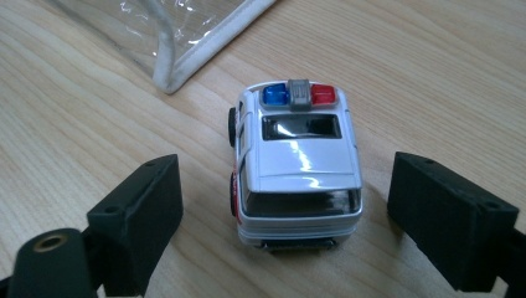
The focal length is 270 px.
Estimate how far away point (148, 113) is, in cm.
12.3
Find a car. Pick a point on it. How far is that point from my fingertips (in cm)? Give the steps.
Where the fingertips would meet: pixel (283, 164), depth ≈ 11.2 cm
Car: pixel (297, 164), depth ≈ 7.7 cm
Forward = object depth − fingertip depth = 7.7 − 11.2 = -3.5 cm
Right of the fingertips ≈ 0.1 cm
Down from the fingertips ≈ -0.2 cm
Distance = √(forward² + right² + down²) = √((-3.5)² + 0.1² + (-0.2)²) = 3.5 cm
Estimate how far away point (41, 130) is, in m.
0.119
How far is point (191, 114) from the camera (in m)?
0.123
